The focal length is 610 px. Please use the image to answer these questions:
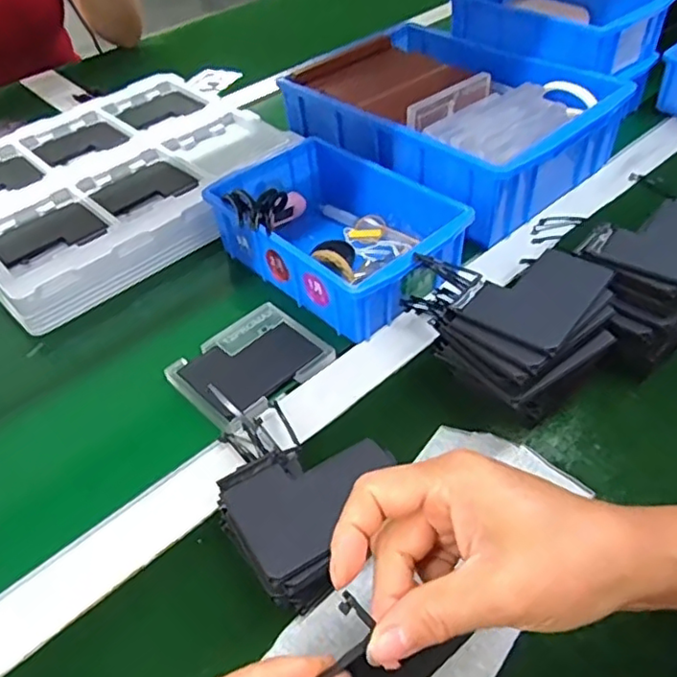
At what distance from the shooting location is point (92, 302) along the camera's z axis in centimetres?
51.2

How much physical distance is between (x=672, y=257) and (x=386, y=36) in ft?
1.389

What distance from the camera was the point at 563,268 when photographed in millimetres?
409

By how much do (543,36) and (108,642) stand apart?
2.062ft

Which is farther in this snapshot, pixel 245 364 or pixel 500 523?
pixel 245 364

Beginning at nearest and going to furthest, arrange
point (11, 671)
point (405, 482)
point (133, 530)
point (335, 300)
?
point (405, 482), point (11, 671), point (133, 530), point (335, 300)

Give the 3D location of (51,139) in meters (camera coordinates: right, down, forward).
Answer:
(-0.313, -0.217, 0.669)

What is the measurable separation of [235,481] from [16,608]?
0.139 metres

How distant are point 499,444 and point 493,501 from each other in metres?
0.170

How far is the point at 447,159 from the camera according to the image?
0.515m

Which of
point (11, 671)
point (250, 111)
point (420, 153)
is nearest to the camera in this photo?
point (11, 671)

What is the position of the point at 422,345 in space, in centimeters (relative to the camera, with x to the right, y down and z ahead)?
(6.3, 0.5, 46.0)

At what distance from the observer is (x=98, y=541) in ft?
1.197

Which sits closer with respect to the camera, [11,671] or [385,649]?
[385,649]

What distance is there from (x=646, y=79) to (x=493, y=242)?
32.1 centimetres

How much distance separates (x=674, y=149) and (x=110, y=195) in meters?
0.579

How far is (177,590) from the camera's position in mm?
342

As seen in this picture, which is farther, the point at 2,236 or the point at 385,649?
the point at 2,236

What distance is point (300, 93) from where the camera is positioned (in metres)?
0.614

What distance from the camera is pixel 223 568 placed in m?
0.347

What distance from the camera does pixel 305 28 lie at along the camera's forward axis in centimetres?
109.5

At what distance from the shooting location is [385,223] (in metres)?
0.563

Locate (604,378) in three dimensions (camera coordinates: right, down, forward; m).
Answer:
(0.185, 0.028, 0.427)
